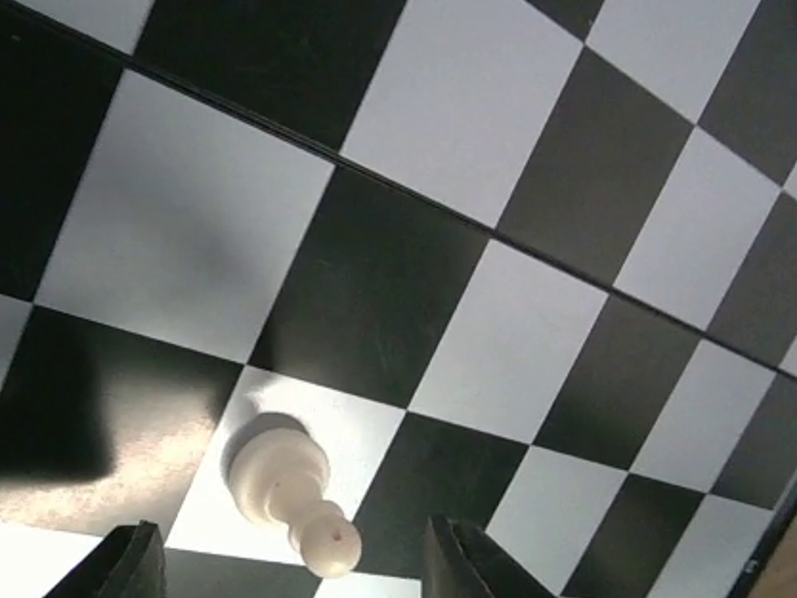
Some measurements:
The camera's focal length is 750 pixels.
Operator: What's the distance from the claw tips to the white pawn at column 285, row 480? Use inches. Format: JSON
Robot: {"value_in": 0.6}
